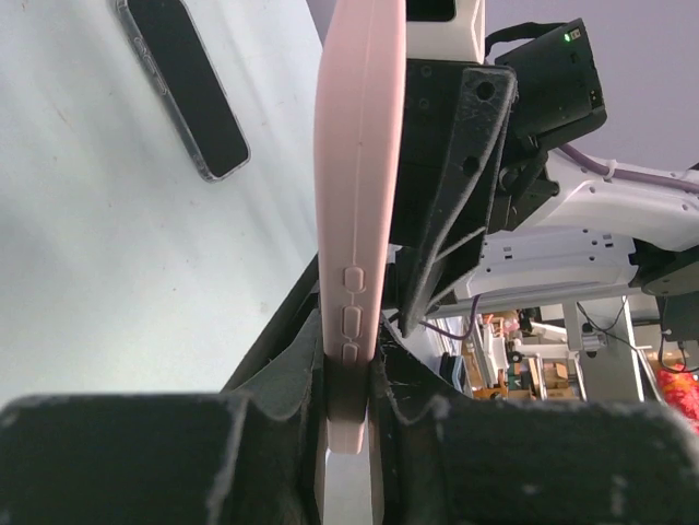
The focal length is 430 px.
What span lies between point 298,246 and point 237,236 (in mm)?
110

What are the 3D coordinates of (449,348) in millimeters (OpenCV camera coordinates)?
(243, 208, 1077)

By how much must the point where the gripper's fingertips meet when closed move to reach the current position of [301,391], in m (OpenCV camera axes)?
(-0.008, 0.005, -0.071)

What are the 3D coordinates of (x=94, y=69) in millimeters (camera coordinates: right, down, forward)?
(-176, -134, 287)

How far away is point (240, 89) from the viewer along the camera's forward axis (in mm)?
443

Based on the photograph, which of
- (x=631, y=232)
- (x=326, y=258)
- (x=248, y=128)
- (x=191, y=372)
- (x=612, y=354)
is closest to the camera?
(x=326, y=258)

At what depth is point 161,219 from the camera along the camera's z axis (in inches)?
12.55

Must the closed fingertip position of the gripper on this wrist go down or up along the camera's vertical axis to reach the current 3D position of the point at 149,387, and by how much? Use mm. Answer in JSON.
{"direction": "down", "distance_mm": 64}

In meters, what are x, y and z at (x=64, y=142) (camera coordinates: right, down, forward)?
(-0.178, -0.076, 0.260)

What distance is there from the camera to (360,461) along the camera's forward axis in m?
0.537

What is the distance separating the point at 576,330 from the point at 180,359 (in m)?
0.960

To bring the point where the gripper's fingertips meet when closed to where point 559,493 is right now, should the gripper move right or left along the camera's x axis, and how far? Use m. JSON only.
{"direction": "right", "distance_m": 0.016}

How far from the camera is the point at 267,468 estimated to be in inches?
2.04

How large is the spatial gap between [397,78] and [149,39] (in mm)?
339

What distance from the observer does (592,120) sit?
268mm

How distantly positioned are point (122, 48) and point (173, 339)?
21.7 cm

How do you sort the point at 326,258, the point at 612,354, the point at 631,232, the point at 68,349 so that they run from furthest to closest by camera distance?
the point at 612,354 > the point at 631,232 > the point at 68,349 > the point at 326,258

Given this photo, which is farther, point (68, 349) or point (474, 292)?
point (474, 292)

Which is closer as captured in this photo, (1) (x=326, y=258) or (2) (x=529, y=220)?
(1) (x=326, y=258)

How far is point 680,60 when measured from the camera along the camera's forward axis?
0.565 meters

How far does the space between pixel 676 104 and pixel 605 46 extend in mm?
136

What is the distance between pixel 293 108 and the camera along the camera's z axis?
54.0cm

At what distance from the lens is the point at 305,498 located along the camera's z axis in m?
0.069

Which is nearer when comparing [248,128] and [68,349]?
[68,349]

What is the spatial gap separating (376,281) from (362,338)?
0.057ft

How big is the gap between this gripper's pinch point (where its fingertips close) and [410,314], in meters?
0.044

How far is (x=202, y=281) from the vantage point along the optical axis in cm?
34.7
